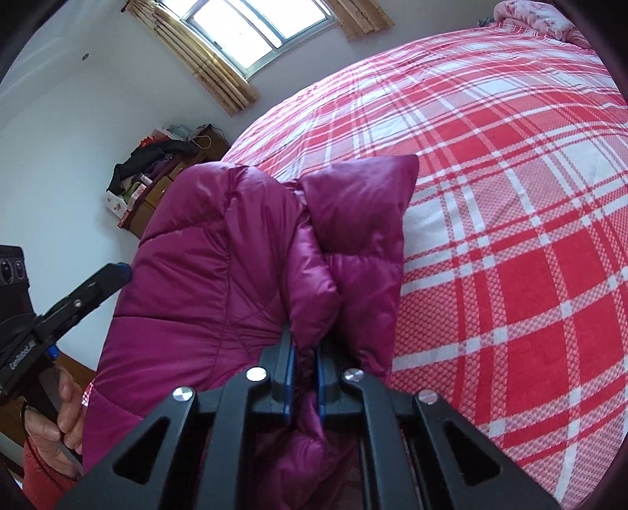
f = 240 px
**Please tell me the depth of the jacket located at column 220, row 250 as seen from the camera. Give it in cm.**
13

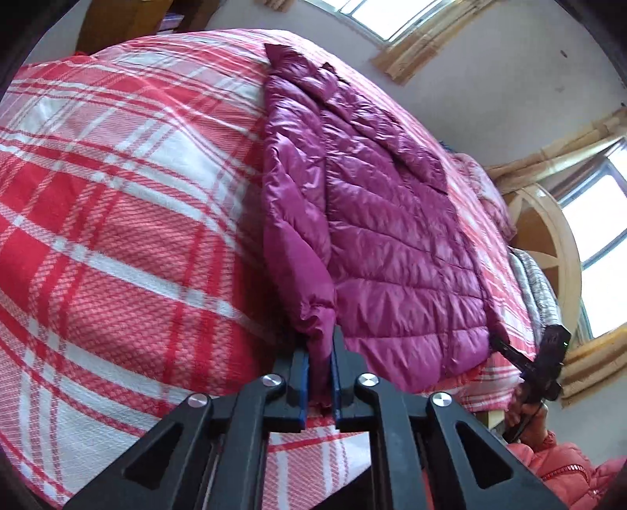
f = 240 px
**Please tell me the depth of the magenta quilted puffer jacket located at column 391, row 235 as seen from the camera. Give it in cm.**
20

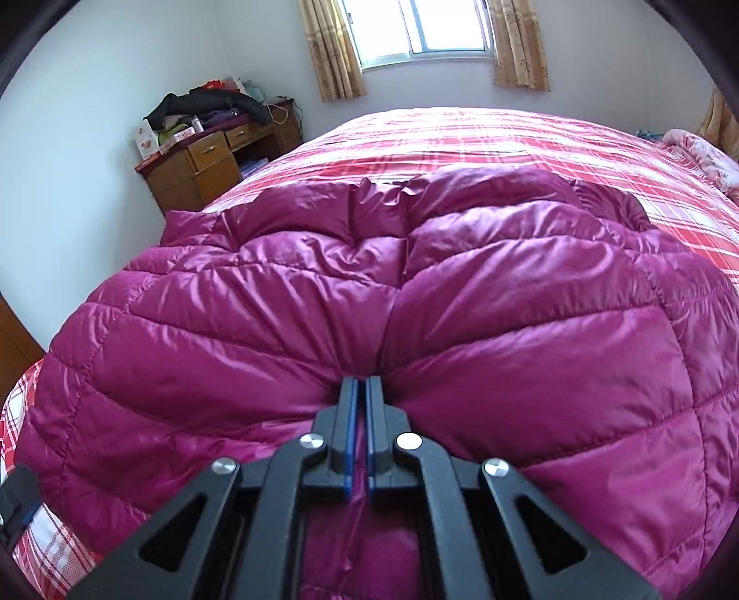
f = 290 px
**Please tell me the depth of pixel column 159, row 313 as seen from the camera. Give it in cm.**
14

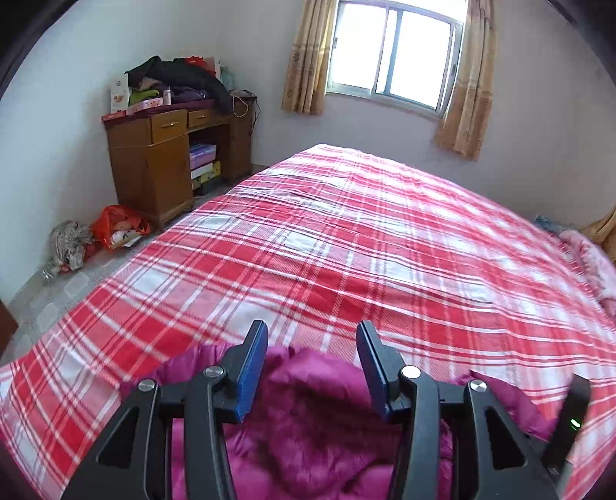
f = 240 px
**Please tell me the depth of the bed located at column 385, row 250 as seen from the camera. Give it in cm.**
39

